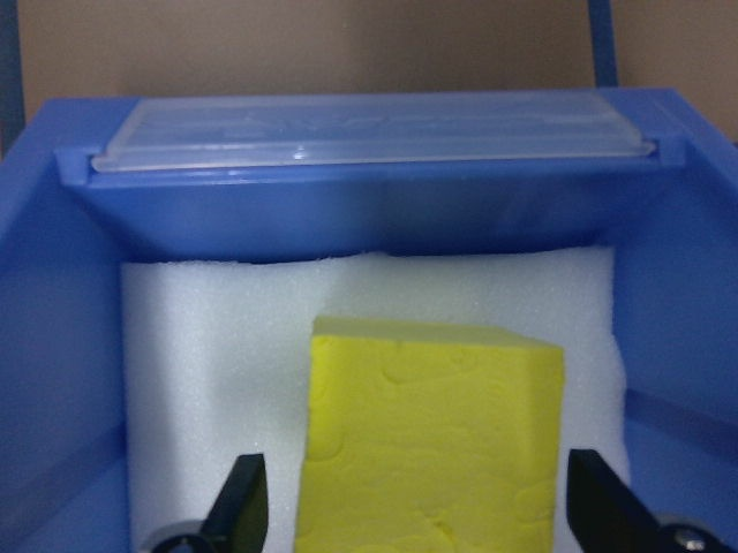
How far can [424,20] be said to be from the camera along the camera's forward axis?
0.714 feet

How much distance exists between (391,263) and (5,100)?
162 mm

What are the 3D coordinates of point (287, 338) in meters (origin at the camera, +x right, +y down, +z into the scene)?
(-0.030, 0.021, 0.185)

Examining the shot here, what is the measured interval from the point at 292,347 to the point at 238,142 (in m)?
0.07

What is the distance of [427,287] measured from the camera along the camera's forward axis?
0.619ft

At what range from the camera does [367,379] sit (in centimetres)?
13.6

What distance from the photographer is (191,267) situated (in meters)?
0.18

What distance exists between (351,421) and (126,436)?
9.3 centimetres

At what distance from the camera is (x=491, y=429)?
13.7 centimetres

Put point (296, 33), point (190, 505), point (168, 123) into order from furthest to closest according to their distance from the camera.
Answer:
point (296, 33), point (190, 505), point (168, 123)

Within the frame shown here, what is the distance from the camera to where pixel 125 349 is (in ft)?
0.59

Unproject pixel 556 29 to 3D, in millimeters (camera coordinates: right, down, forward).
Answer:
(76, -103, 222)

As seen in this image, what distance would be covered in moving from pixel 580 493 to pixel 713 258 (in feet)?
0.24

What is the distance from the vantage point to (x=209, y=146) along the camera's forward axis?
15.0 centimetres

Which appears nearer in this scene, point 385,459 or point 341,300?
point 385,459

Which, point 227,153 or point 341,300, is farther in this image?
point 341,300

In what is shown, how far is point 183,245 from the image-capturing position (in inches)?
7.04
